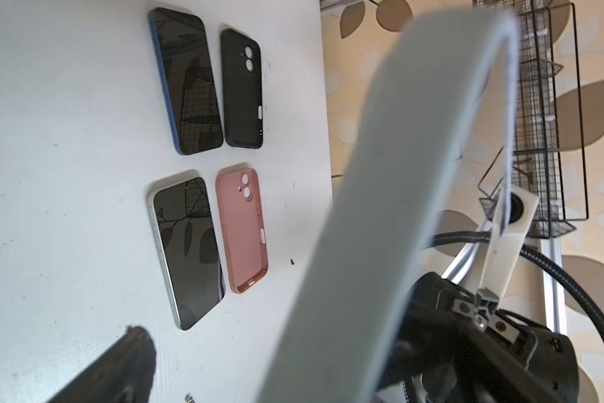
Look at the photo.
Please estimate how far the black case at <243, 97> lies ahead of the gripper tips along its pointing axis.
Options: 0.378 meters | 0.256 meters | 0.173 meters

0.378 meters

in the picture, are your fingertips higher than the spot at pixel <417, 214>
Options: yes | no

no

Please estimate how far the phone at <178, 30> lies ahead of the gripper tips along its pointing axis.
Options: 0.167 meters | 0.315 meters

0.315 meters

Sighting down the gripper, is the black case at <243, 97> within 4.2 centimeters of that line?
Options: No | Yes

No

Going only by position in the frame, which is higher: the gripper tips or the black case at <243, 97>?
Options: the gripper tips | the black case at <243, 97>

the black case at <243, 97>

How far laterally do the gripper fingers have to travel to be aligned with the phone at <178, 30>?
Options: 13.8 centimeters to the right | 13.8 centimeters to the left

13.8 centimeters to the left

